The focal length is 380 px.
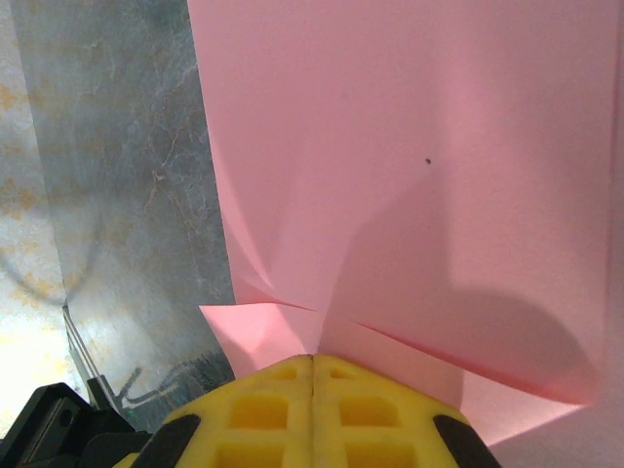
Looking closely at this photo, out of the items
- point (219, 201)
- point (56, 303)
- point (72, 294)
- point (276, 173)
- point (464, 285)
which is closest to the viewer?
point (464, 285)

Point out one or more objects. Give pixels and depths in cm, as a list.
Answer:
- sheet (409, 146): 6.5 cm

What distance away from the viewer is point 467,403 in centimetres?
6.6

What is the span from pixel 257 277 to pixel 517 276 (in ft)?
0.237

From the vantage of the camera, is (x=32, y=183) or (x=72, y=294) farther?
(x=32, y=183)

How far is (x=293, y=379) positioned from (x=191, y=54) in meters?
0.104

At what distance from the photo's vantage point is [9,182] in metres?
0.528

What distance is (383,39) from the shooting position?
0.065 m

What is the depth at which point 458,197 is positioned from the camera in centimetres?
6.0

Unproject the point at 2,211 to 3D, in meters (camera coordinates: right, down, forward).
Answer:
(-0.440, -0.028, 0.530)

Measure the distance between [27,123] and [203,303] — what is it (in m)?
0.554

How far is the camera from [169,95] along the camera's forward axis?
0.140 meters

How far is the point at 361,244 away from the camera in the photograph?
7.8cm

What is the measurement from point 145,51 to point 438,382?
156 mm

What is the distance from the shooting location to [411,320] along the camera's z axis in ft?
0.235

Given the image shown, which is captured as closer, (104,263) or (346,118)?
(346,118)

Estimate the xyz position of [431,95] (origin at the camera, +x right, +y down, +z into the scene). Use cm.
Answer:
(1.8, -2.2, 6.0)

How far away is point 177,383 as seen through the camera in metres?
0.197
